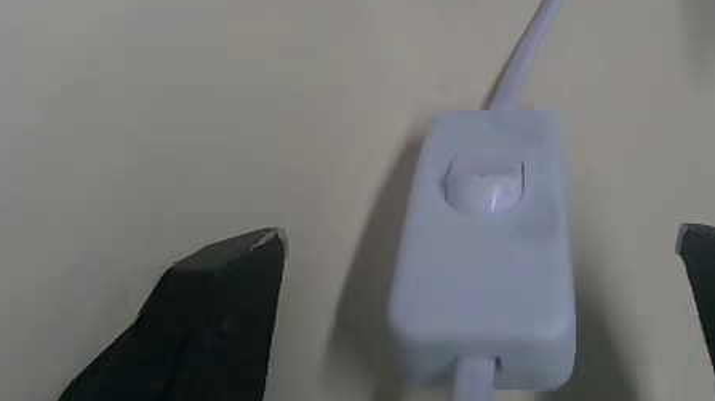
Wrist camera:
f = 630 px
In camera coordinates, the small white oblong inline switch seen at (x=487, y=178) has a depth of 10.1 cm.
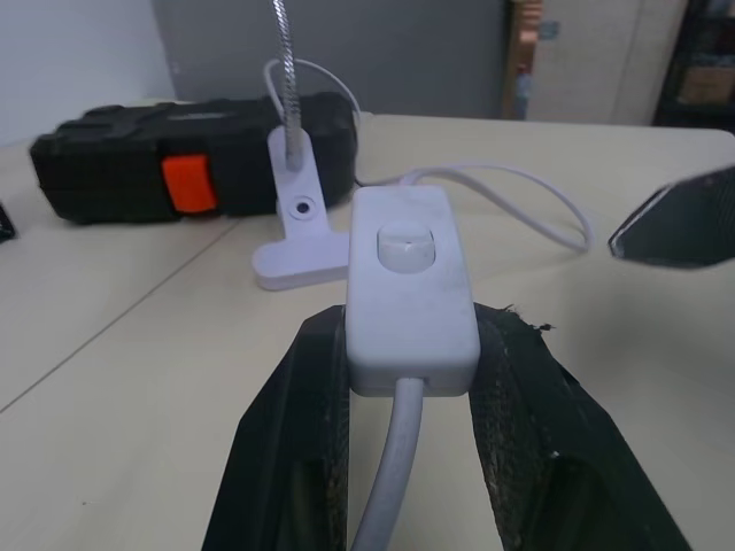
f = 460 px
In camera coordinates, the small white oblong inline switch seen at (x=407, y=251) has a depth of 9.1 cm.
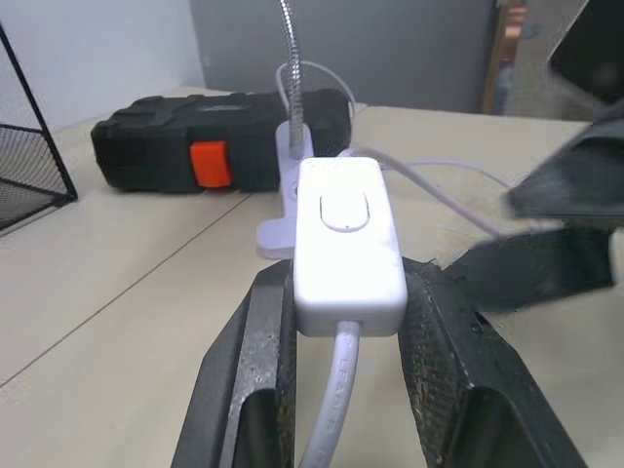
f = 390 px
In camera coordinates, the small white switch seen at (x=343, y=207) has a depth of 9.3 cm.
